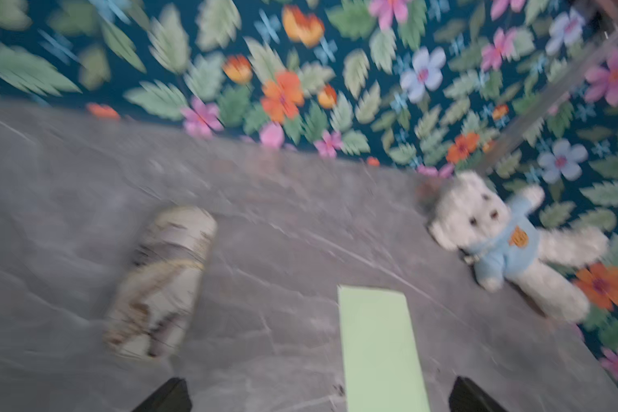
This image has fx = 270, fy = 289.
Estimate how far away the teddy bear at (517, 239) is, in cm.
52.8
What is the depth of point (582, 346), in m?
0.546
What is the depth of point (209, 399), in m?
0.243
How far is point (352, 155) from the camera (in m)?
0.611
